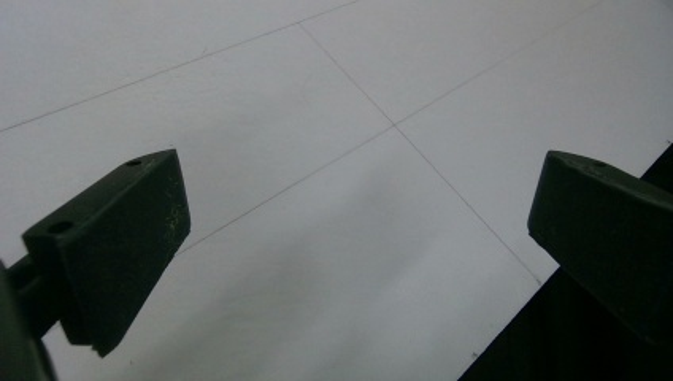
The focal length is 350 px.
Which has more distance from the camera: the spot at pixel (551,207) or the spot at pixel (94,99)?
(A) the spot at pixel (551,207)
(B) the spot at pixel (94,99)
B
How far from the spot at pixel (453,177) is the spot at pixel (156,194)?
(A) 0.147 metres
(B) 0.091 metres
(C) 0.240 metres
(D) 0.056 metres
A
Which has the lower depth value, the spot at pixel (156,194) or the spot at pixel (464,211)?
(A) the spot at pixel (156,194)
(B) the spot at pixel (464,211)
A
